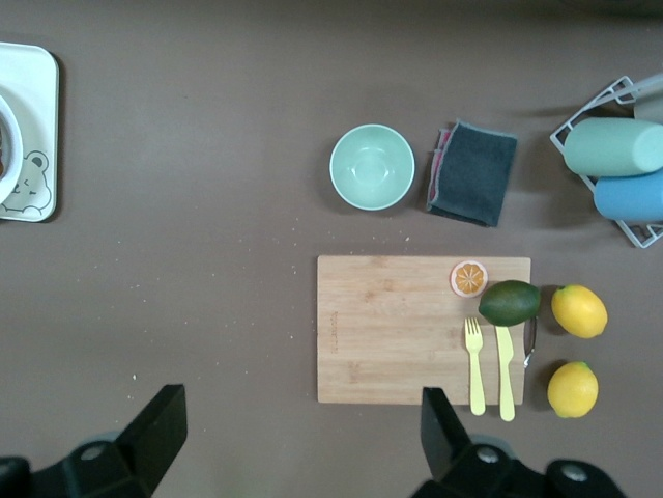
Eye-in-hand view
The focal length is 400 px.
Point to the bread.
I can't find the bread in this picture.

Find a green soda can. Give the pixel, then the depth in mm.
I can't find the green soda can in this picture.

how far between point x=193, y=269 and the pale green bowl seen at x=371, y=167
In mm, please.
about 324 millimeters

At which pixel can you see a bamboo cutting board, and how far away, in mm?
x=420, y=329, 628 millimeters

